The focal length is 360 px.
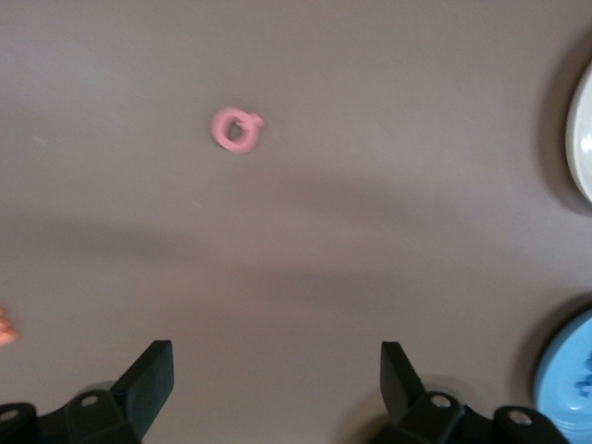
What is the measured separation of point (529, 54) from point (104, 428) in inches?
15.61

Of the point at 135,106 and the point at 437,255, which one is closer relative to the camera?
the point at 135,106

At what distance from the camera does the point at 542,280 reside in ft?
1.24

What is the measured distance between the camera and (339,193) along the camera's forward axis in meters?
0.32

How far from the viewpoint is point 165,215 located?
0.986 ft

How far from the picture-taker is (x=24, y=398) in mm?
320

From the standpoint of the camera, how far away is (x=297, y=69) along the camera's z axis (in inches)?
11.38

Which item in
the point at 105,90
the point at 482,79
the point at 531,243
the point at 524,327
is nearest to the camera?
the point at 105,90

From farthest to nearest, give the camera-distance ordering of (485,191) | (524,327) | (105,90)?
(524,327) > (485,191) > (105,90)

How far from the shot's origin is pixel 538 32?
312 millimetres

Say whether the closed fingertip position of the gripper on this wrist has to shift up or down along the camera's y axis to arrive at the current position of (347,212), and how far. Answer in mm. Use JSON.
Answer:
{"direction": "up", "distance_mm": 75}

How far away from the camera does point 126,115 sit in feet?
0.91

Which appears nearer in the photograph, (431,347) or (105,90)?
(105,90)

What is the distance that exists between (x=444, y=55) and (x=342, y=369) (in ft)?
1.01

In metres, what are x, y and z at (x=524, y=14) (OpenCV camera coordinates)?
(0.194, -0.182, 0.306)

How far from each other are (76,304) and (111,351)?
0.05 metres

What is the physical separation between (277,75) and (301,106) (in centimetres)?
3.1

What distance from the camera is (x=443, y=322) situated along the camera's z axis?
37.2cm

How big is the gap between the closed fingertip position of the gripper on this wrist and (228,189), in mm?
175

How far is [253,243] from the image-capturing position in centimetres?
31.9

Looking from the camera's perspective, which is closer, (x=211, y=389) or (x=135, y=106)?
(x=135, y=106)

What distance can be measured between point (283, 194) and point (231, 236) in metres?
0.06

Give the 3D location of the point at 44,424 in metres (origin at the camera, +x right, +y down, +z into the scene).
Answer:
(-0.072, 0.056, 0.101)

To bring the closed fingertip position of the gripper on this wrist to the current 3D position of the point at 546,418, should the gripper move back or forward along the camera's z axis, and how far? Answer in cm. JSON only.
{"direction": "back", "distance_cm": 6.7}

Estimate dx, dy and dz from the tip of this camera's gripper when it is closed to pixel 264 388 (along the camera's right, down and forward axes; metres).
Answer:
(-0.024, 0.100, 0.192)

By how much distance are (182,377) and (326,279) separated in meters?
0.17

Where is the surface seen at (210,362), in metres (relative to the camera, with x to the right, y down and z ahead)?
(-0.084, 0.130, 0.340)
